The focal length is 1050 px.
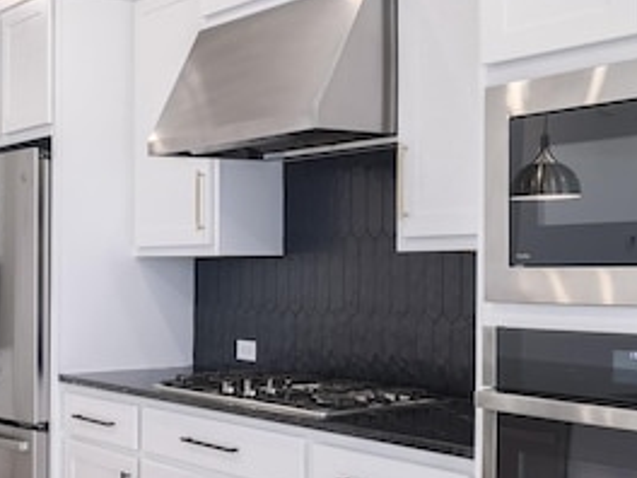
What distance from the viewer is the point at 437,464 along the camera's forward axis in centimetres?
249

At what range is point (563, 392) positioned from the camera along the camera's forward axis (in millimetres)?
2151

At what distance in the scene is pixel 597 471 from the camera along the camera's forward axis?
210 centimetres

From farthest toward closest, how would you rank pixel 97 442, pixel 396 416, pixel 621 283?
1. pixel 97 442
2. pixel 396 416
3. pixel 621 283

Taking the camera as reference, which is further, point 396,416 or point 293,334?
point 293,334

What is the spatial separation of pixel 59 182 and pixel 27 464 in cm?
111

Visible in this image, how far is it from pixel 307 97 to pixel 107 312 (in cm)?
154

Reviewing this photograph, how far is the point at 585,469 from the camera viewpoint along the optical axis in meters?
2.12

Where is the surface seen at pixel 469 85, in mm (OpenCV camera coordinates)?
(386, -397, 2835)

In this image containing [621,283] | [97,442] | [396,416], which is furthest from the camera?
[97,442]

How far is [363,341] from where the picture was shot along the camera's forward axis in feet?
12.0

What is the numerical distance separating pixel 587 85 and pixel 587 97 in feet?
0.08

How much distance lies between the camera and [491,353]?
7.53 feet

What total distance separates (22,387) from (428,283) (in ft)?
5.43

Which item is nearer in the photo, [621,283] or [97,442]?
[621,283]

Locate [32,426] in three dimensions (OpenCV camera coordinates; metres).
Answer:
(-1.11, 0.73, 3.94)

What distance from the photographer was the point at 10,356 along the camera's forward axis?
4032 mm

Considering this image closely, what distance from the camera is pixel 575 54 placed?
7.17ft

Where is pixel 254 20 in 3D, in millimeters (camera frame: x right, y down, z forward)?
(-209, -697, 3391)

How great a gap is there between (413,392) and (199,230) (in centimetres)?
99

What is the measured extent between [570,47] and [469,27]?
27.7 inches

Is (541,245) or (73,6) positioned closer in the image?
(541,245)

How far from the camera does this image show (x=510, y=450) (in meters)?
2.26
